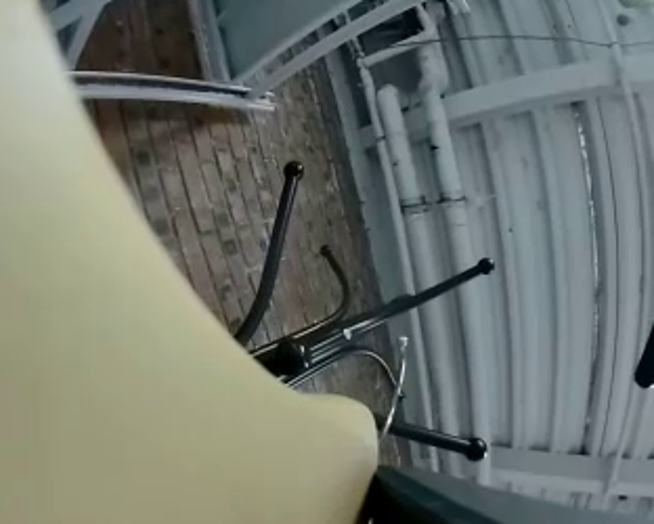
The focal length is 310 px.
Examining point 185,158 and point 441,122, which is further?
point 441,122

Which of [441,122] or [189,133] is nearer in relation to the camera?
[189,133]

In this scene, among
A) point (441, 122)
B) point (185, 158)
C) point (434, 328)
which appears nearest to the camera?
point (185, 158)

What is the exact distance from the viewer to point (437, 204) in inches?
49.85

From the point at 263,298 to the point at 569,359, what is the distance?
1.72 m

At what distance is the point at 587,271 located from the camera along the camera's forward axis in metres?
1.23

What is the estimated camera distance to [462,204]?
1.18 metres

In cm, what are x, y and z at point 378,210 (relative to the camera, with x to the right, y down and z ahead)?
(23.6, -24.1, 145.9)

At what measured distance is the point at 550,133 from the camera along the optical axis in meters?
1.24

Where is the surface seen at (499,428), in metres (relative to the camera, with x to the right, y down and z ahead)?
(1.058, 0.990, 1.599)

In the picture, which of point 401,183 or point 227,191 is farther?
point 401,183

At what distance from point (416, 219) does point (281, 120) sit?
0.64 meters

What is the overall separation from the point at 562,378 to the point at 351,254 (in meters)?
1.30

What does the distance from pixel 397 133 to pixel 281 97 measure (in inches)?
18.34

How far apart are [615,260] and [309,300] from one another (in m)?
1.37

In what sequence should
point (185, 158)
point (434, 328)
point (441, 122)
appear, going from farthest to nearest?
point (434, 328) → point (441, 122) → point (185, 158)

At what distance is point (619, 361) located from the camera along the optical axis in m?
1.15

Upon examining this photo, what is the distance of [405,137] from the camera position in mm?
1244

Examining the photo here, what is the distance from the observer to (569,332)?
1.31m

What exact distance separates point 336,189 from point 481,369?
100.6 centimetres

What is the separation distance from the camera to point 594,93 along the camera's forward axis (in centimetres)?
100.8

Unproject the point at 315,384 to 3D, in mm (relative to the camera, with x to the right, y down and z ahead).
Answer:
(-43, 441, 1079)

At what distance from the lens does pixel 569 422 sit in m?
1.35
